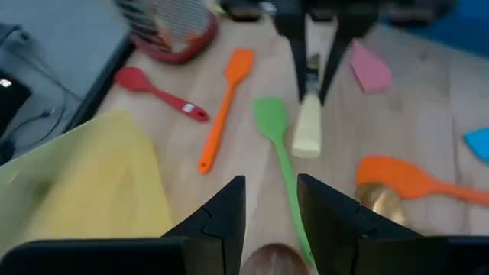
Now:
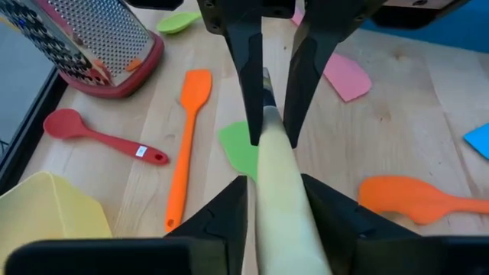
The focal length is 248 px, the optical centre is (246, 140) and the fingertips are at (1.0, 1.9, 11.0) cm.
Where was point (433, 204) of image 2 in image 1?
[419, 184]
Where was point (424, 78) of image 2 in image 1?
[442, 80]
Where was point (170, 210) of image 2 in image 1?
[204, 156]
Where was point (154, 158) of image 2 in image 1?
[197, 115]
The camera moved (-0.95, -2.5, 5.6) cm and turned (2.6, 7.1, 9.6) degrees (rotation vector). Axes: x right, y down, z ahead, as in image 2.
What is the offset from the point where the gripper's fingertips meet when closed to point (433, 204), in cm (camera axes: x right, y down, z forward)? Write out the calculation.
Same point in image 1: (419, 184)
Lens distortion: small
Without the rotation = (419, 184) rotated by (-2.6, -7.1, -9.6) degrees = (383, 167)
Disparity in x = 383 - 433 = -50 px
Pixels from centre = 383 - 246 = 137 px
Depth = (focal length * move right - pixels from centre * move ahead) / disparity = (248 * (-0.95) - 137 * 5.6) / (-50) = (-235.6 - 767.2) / (-50) = -1002.8 / (-50) = 20.1 cm
Right of the camera ~ 15.4 cm
Down from the camera ~ 5.3 cm
Offset = (right, down, depth) - fingertips = (15.4, 5.3, 20.1) - (1.0, 1.9, 11.0) = (14.4, 3.4, 9.1) cm
Between the fingers? no
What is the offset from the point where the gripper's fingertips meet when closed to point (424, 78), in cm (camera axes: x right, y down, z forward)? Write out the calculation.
Same point in image 1: (442, 80)
Lens distortion: small
Without the rotation = (442, 80) rotated by (-2.6, -7.1, -9.6) degrees = (384, 70)
Disparity in x = 384 - 424 = -40 px
Pixels from centre = 384 - 246 = 138 px
Depth = (focal length * move right - pixels from centre * move ahead) / disparity = (248 * (-0.95) - 138 * 5.6) / (-40) = (-235.6 - 772.8) / (-40) = -1008.4 / (-40) = 25.2 cm
Right of the camera ~ 18.3 cm
Down from the camera ~ -6.4 cm
Offset = (right, down, depth) - fingertips = (18.3, -6.4, 25.2) - (1.0, 1.9, 11.0) = (17.3, -8.3, 14.2) cm
Between the fingers? no
